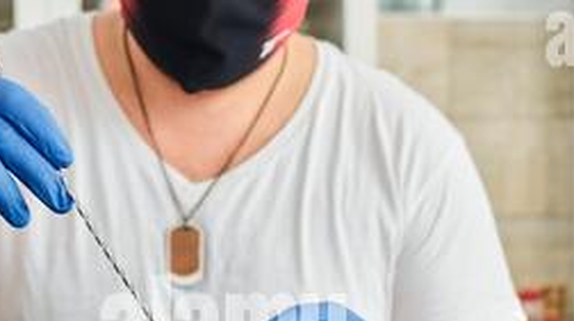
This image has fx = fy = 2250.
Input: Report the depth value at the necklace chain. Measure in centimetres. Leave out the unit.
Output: 183
